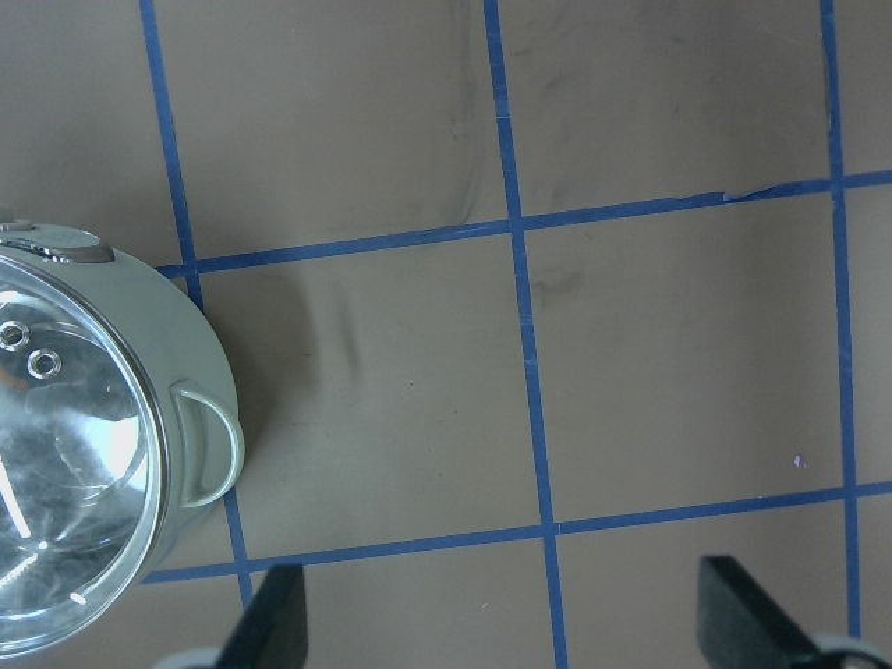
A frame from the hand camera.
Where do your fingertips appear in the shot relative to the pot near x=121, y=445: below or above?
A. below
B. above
A. below
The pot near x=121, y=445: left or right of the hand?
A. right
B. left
B. left
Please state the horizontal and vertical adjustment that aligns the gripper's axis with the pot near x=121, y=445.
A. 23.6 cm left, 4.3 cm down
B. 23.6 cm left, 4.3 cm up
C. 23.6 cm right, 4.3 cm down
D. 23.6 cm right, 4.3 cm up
A. 23.6 cm left, 4.3 cm down
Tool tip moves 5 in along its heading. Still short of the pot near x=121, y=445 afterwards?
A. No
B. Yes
B. Yes
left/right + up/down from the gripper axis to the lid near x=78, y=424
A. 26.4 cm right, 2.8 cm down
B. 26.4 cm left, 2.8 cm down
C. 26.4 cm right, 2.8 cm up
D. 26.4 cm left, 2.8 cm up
B. 26.4 cm left, 2.8 cm down
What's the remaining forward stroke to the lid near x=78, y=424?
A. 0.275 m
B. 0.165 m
A. 0.275 m
